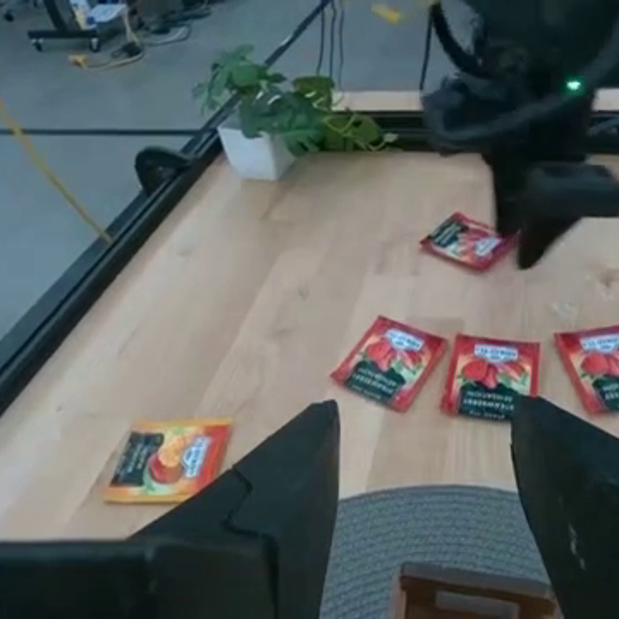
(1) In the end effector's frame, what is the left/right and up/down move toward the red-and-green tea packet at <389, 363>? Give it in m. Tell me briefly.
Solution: Move the gripper 0.004m right and 0.128m down.
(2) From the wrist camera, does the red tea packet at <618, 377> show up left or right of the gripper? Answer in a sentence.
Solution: To center on the red tea packet at <618, 377>, the arm must translate right.
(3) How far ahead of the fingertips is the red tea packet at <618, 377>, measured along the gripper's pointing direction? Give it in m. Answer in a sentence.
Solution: Projected onto the approach axis, the distance from the fingertips to the red tea packet at <618, 377> comes to 0.264m.
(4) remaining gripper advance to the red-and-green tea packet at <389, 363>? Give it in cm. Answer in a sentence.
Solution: In the pointing direction, the distance still to close between the jaws and the red-and-green tea packet at <389, 363> is 29.8cm.
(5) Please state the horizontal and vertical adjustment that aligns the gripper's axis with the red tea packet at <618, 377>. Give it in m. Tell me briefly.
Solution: Shift 0.168m right and 0.122m down.
